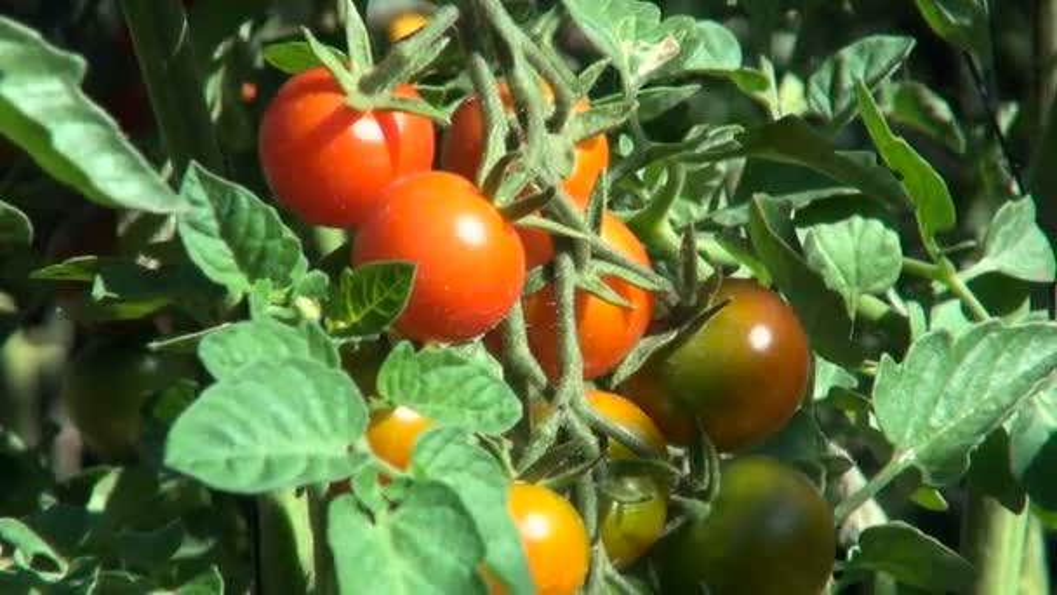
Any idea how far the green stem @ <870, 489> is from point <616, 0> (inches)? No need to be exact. 4 inches
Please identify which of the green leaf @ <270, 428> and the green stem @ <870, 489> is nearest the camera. the green leaf
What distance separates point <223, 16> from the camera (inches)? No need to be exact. 24 inches
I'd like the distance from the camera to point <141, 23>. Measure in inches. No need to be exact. 22 inches
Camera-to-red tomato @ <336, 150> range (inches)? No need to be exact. 20 inches
